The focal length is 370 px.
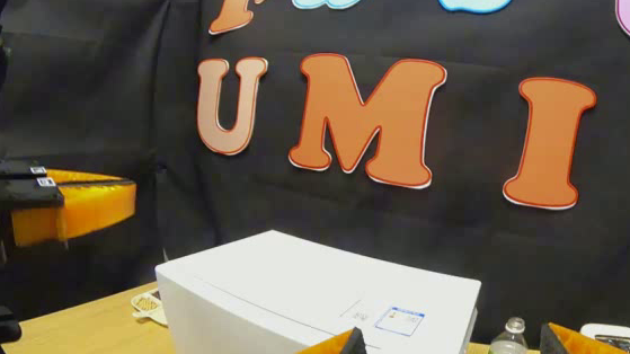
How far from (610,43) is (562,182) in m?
0.345

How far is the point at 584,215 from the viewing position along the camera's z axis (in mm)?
532

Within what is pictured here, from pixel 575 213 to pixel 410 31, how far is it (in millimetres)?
547

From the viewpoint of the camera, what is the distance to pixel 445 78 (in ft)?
2.130

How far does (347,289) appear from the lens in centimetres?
46.3

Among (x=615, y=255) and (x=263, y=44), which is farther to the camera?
(x=263, y=44)

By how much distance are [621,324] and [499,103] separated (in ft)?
2.000

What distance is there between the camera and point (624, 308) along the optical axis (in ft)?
1.587

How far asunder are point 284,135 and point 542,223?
1.988ft

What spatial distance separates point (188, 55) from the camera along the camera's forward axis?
3.086 feet

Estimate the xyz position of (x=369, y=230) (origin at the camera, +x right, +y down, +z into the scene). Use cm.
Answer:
(11.3, 13.0, 75.9)

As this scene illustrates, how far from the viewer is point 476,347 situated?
59.8 centimetres

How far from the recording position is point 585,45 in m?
0.503

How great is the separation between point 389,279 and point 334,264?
0.092 m

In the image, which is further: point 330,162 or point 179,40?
point 179,40

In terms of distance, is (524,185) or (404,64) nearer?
(524,185)

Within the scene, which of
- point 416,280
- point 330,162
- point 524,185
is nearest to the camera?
point 416,280

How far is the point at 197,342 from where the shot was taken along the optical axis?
1.461 ft

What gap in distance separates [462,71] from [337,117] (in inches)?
11.28

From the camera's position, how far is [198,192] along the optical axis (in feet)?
3.146

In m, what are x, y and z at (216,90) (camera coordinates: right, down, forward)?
(-0.271, -0.243, 0.894)

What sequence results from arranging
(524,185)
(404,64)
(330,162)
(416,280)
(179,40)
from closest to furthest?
(416,280) → (524,185) → (404,64) → (330,162) → (179,40)

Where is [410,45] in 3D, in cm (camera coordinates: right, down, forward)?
(18.2, -31.1, 68.2)
